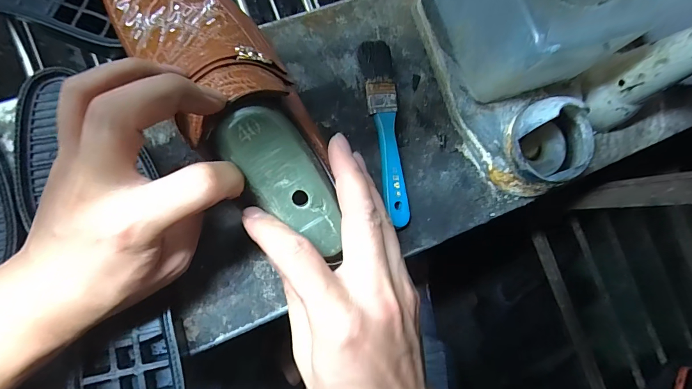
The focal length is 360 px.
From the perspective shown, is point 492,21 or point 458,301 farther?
point 458,301

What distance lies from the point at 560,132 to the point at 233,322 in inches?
12.42

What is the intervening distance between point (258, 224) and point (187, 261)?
5.3 cm

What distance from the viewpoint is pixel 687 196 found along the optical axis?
34.1 centimetres

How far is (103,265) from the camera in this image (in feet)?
0.596

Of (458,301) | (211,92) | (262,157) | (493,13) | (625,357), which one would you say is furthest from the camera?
(458,301)

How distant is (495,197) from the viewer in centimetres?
32.3

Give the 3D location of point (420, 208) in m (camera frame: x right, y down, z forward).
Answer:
(0.065, 0.012, 0.312)

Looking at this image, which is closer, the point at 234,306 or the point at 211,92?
the point at 211,92

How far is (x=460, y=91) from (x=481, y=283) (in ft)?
2.190

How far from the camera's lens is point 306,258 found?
19.2cm

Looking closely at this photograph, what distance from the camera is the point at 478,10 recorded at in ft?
0.842

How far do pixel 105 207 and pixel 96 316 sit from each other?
0.073 metres

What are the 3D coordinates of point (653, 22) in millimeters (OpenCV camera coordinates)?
(227, -127, 263)

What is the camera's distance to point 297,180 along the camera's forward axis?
0.703 feet

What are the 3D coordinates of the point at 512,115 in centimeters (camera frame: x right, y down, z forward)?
(13.6, -6.4, 29.0)

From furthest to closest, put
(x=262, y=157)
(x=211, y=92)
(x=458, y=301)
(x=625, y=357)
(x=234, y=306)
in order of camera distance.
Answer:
(x=458, y=301), (x=625, y=357), (x=234, y=306), (x=262, y=157), (x=211, y=92)

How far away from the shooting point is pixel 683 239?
24.99 inches

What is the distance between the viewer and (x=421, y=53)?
0.327 meters

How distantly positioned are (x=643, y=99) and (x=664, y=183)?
0.114 metres

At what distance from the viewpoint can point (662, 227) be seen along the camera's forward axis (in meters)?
0.652

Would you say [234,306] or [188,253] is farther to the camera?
[234,306]

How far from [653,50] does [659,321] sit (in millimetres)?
613
